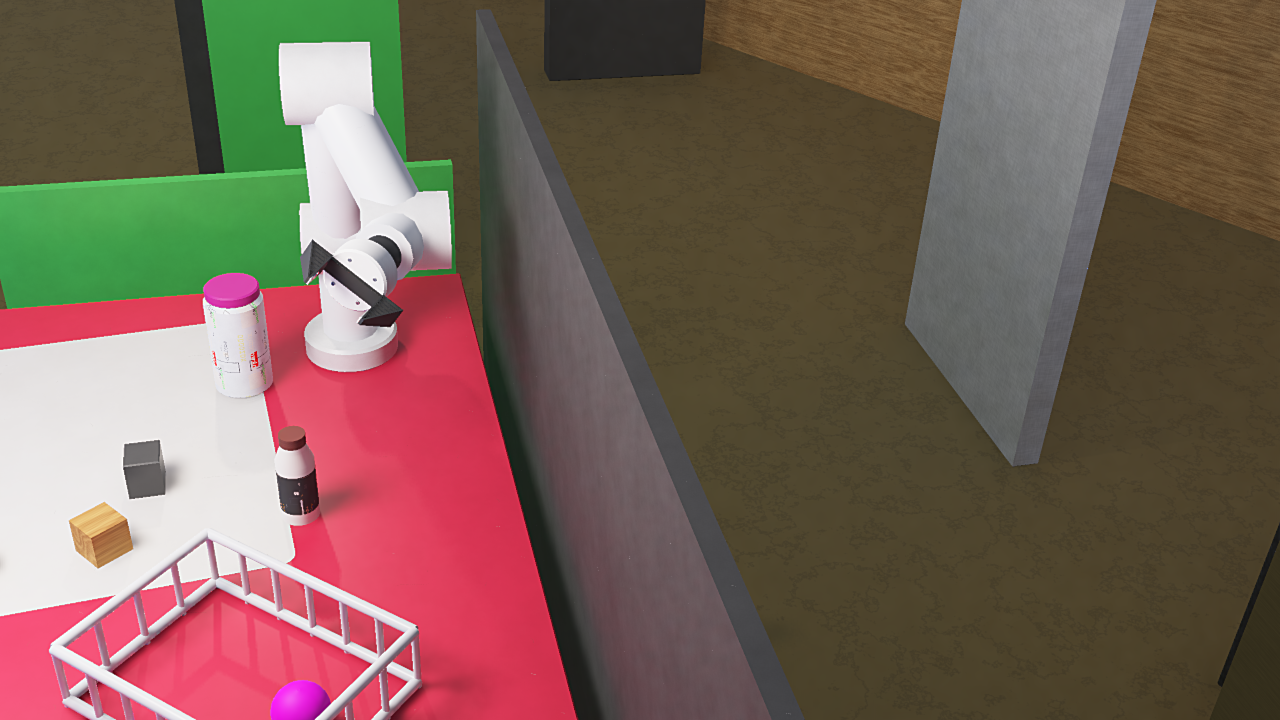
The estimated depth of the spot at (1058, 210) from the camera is two hundred eighty-two centimetres.
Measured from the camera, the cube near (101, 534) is one hundred forty-nine centimetres away.
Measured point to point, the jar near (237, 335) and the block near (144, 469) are twenty-two centimetres apart.
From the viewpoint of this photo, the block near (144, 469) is one hundred fifty-eight centimetres away.
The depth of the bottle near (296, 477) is one hundred fifty-four centimetres.
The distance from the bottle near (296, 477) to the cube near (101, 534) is twenty-one centimetres.
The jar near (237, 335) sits one hundred seventy-two centimetres from the camera.
